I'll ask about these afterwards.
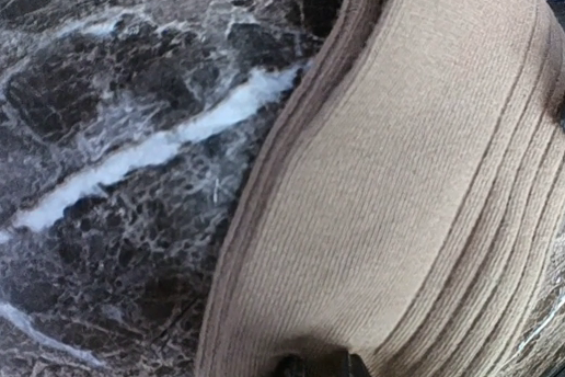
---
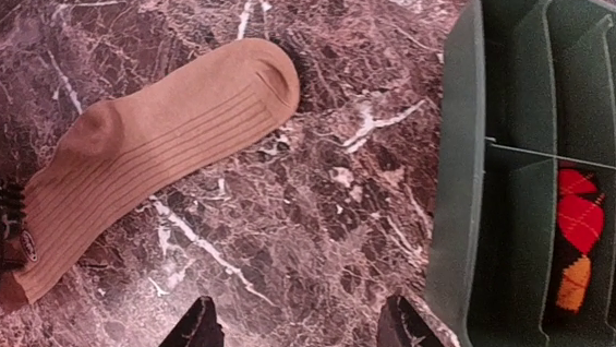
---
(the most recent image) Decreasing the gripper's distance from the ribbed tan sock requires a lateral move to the left.
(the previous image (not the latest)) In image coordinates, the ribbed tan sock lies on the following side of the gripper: right.
